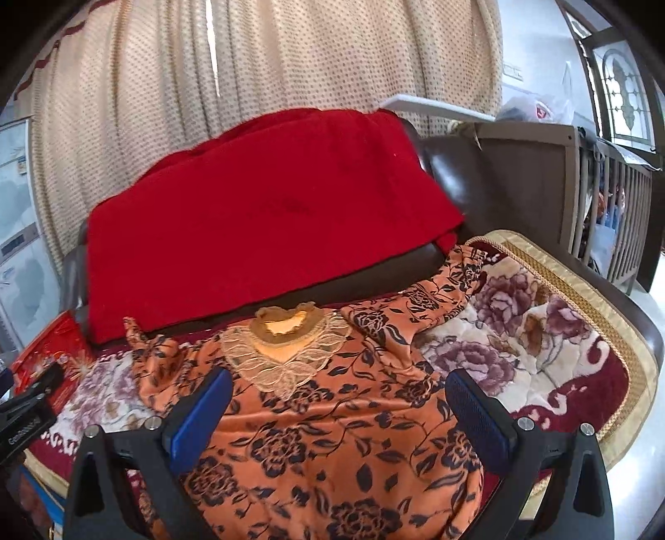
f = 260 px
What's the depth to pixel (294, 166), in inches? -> Roughly 25.4 inches
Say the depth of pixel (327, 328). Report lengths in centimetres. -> Roughly 42.1 centimetres
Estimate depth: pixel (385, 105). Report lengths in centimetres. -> Roughly 64.6 centimetres
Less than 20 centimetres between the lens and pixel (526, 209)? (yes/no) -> No
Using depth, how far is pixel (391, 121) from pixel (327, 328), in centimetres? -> Roughly 68.5 centimetres
